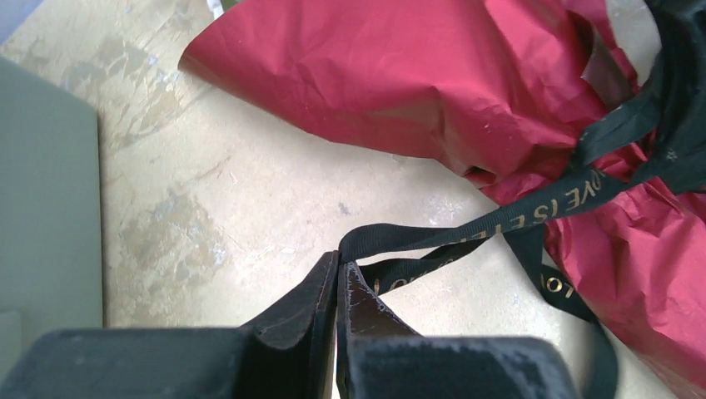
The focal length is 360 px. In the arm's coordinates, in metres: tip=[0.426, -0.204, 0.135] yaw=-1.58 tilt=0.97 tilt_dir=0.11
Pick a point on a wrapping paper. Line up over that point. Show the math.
Wrapping paper: at (466, 83)
Where the gripper would land: (373, 254)
Gap right in the picture ≈ 0.054 m
Gap up in the picture ≈ 0.079 m
Picture right, in the arm's axes = (cos(yaw), sin(yaw)) = (cos(-1.58), sin(-1.58)) = (-0.009, -1.000)
Picture up, in the arm's axes = (-sin(yaw), cos(yaw)) = (1.000, -0.009)
Move = gap right × picture right + gap up × picture up = 0.054 × (-0.009, -1.000) + 0.079 × (1.000, -0.009) = (0.079, -0.055) m
New position = tip + move = (0.426, -0.204) + (0.079, -0.055) = (0.505, -0.259) m
Distance to move = √(0.079² + (-0.055)²) = 0.096 m
Lined up already (within 0.02 m)? 0.096 ≥ 0.02, so no
